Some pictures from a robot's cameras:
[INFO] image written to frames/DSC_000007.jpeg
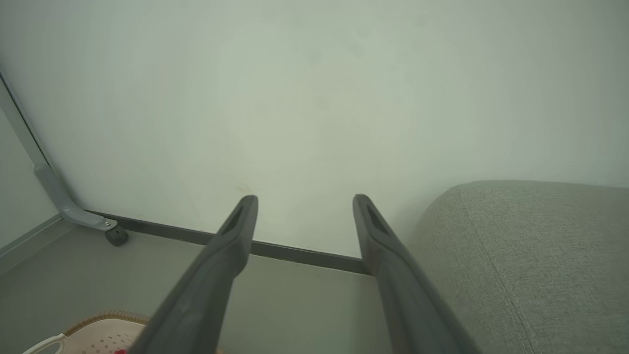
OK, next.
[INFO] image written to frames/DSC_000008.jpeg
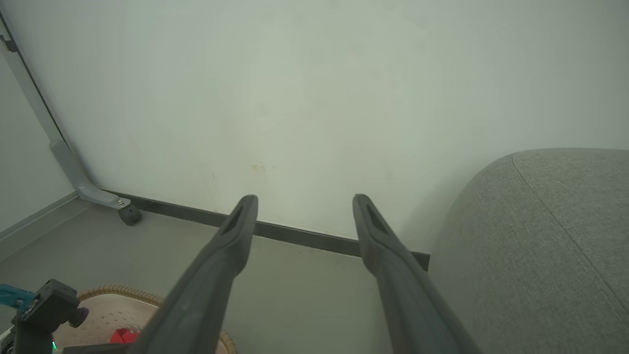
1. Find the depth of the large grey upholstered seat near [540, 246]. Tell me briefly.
Roughly 18.0 centimetres.
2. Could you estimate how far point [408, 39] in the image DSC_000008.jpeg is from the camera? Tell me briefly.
Roughly 32.0 centimetres from the viewpoint.
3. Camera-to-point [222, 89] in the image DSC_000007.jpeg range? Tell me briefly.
44.9 centimetres from the camera.
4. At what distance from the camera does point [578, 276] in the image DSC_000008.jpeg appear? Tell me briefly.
Approximately 14.7 centimetres.
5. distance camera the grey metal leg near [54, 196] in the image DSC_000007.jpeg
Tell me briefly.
Its depth is about 69.6 centimetres.
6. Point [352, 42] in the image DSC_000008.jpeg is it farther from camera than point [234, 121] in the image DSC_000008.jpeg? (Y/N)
N
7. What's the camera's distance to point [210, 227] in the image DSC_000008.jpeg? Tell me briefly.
I'd say 68.1 centimetres.
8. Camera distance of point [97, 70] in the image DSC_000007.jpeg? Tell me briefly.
About 49.2 centimetres.
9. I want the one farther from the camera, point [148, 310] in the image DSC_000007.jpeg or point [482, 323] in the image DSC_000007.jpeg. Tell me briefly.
The more distant is point [148, 310] in the image DSC_000007.jpeg.
